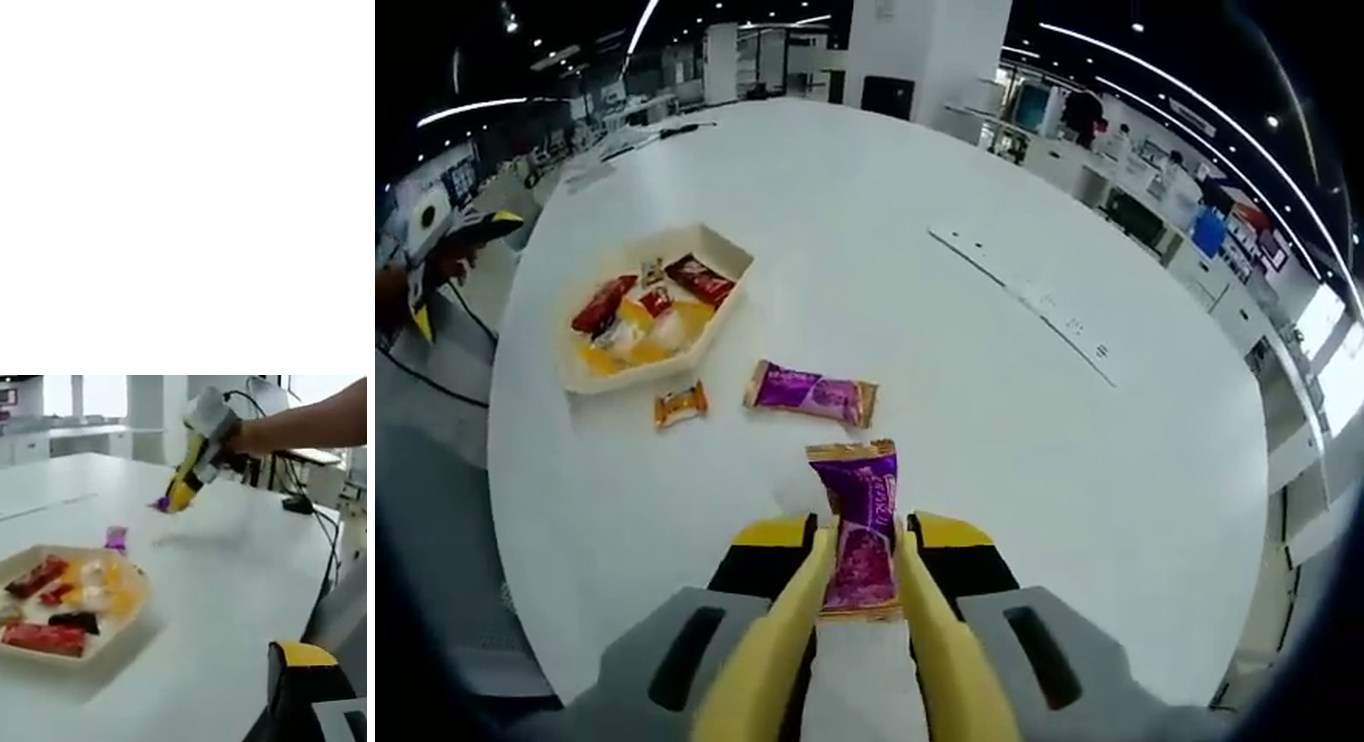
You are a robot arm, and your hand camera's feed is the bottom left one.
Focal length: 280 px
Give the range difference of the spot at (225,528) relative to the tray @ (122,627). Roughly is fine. 305 mm.
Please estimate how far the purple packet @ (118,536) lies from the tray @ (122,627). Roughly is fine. 227 mm.
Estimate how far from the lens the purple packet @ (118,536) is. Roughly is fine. 460 mm.
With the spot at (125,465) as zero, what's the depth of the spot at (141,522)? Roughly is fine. -498 mm.
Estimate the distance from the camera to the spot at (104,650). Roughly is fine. 253 mm.
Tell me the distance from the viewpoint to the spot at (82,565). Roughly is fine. 346 mm.
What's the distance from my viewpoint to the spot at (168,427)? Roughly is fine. 4155 mm.
